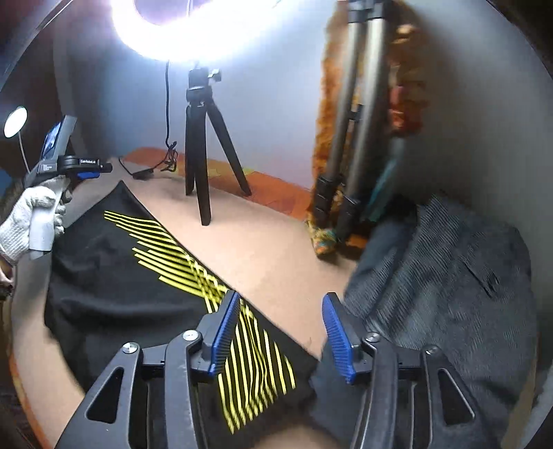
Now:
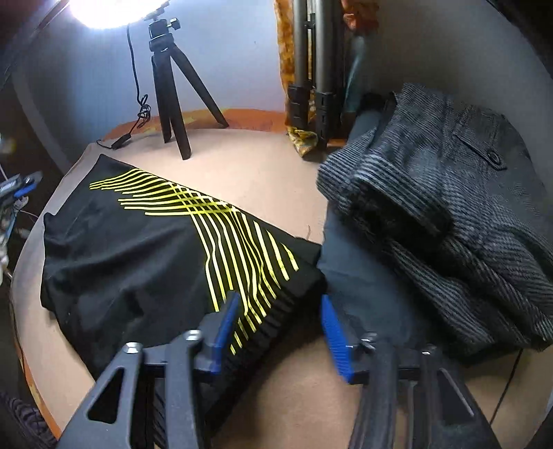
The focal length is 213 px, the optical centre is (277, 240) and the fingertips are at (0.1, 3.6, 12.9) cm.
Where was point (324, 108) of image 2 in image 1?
[349, 213]
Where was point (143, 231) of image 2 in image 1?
[156, 298]
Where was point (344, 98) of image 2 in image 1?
[369, 200]
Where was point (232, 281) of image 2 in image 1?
[238, 377]
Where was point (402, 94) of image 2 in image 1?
[426, 214]
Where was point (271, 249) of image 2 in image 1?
[275, 362]
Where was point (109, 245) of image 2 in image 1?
[118, 297]
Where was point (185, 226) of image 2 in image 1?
[197, 312]
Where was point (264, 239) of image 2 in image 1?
[270, 350]
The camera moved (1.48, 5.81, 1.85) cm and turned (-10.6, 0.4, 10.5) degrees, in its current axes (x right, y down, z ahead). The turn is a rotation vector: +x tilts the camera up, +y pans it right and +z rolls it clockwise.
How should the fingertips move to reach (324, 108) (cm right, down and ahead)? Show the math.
Same point in image 1: (349, 213)
Lens distortion: too large to triangulate
Estimated depth ≈ 18.3 cm
Right of the camera ≈ 4.8 cm
Down from the camera ≈ -13.4 cm
Offset = (right, down, depth) - fingertips = (4.8, -13.4, 18.3) - (0.1, 3.6, 12.9) = (4.7, -17.0, 5.4) cm
Is that point where the fingertips would close? no
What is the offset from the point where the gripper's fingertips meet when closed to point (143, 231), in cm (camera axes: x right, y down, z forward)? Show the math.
Same point in image 1: (156, 298)
Lens distortion: too large to triangulate
Estimated depth ≈ 18.2 cm
Right of the camera ≈ -13.4 cm
Down from the camera ≈ -0.9 cm
Offset = (right, down, depth) - fingertips = (-13.4, -0.9, 18.2) - (0.1, 3.6, 12.9) = (-13.5, -4.5, 5.3) cm
Is that point where the fingertips would close? no
